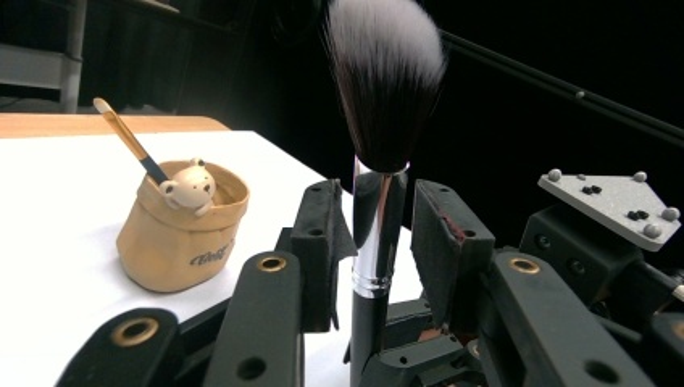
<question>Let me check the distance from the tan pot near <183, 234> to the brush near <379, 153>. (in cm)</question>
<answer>Somewhere around 19.9 cm.</answer>
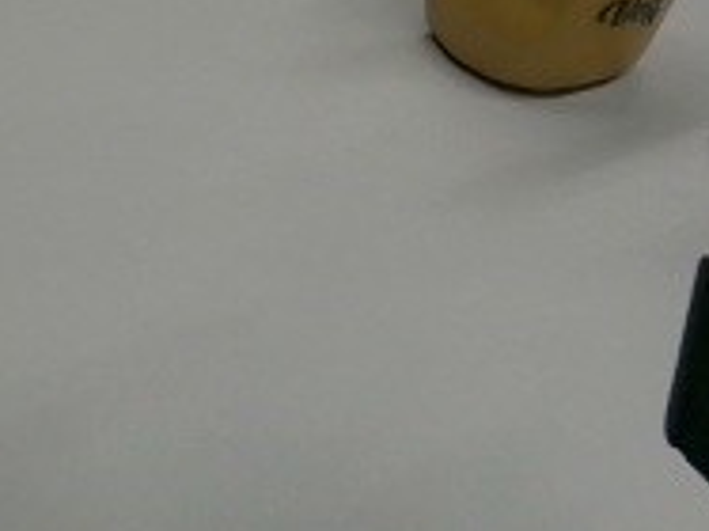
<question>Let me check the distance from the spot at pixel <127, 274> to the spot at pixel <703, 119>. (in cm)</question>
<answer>Somewhere around 21.9 cm.</answer>
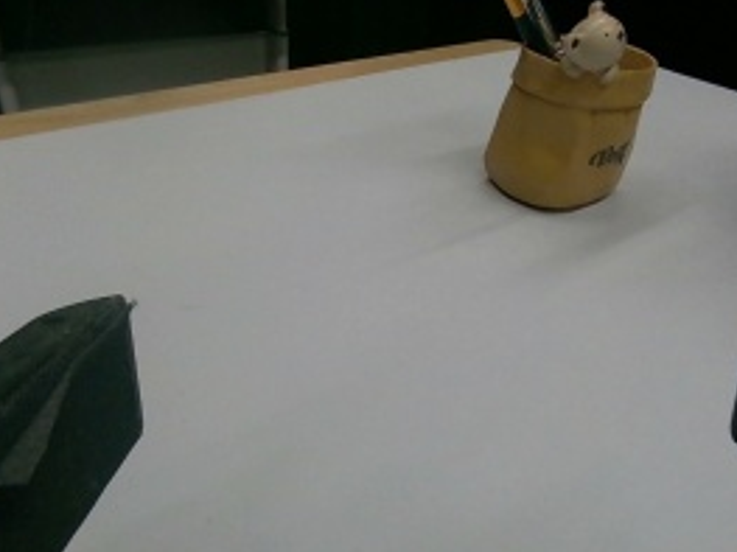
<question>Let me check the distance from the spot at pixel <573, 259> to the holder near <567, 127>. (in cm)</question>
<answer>Somewhere around 6.9 cm.</answer>
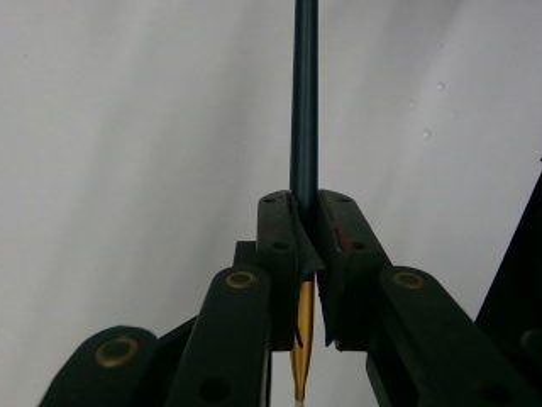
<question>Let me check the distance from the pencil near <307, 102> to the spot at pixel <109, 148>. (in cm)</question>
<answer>Somewhere around 13.2 cm.</answer>
